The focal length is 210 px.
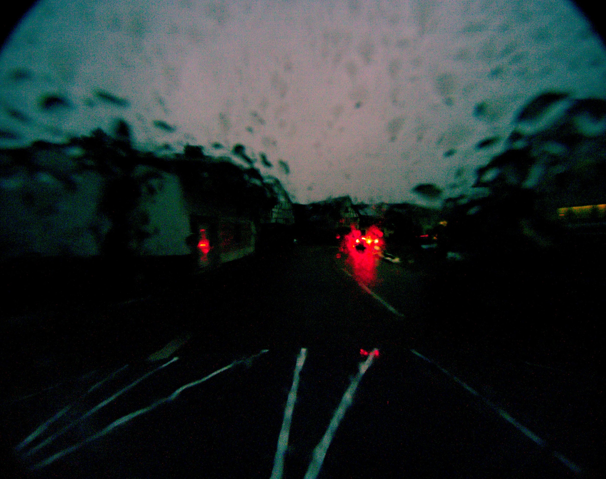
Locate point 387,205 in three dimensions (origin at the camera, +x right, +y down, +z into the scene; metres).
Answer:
(23.68, -10.32, 60.26)

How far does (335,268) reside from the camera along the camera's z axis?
11203 millimetres

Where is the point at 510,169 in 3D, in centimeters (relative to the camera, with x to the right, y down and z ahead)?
(2074, -727, 2146)

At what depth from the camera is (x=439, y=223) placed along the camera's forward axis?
2634cm

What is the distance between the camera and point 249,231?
15.4 metres

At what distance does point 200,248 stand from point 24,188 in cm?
529

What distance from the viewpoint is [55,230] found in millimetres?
6757

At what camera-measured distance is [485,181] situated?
78.9 ft

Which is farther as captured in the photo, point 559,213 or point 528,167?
point 528,167

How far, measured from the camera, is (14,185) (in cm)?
640

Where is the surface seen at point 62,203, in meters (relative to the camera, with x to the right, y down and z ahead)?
(-7.71, -1.23, 6.78)

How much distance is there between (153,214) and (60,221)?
8.32ft

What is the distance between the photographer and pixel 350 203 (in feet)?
131

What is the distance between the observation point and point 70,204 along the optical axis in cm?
684

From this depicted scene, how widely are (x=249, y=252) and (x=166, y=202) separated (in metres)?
8.00

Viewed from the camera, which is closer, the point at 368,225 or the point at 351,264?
the point at 351,264

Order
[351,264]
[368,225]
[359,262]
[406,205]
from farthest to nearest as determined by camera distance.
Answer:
[406,205]
[368,225]
[359,262]
[351,264]

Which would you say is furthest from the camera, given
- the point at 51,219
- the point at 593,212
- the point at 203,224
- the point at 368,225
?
the point at 368,225

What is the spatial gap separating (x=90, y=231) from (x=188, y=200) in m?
3.18

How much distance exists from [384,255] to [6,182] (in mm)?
18816

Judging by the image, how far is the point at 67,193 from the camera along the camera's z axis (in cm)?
680

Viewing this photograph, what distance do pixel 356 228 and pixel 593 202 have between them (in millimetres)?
27631

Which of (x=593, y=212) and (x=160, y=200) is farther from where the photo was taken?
(x=593, y=212)
